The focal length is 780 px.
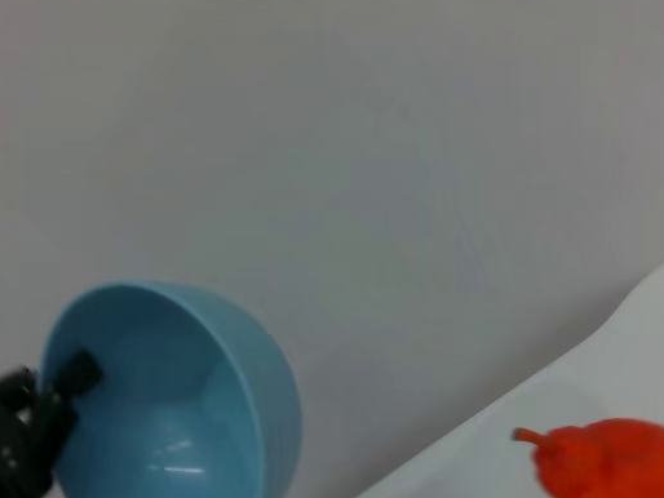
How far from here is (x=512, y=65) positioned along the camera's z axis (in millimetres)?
452

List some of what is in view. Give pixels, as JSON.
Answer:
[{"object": "orange-red fruit", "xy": [641, 497]}]

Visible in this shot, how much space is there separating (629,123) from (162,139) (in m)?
0.29

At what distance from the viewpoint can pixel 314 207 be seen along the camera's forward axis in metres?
0.52

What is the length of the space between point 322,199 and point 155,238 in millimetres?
125

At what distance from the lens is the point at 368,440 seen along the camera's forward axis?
62.3cm

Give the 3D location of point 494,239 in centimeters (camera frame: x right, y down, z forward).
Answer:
(10.6, -0.6, 50.9)

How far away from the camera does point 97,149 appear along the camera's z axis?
1.727ft

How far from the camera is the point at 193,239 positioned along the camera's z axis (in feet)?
1.79

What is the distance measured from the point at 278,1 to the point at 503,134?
6.04 inches

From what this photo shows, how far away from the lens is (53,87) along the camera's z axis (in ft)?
1.68

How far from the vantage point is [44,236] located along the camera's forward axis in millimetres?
569

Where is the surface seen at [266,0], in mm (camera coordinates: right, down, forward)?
(-37, -143, 459)

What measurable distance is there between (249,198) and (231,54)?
94 millimetres

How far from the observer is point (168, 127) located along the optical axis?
508mm
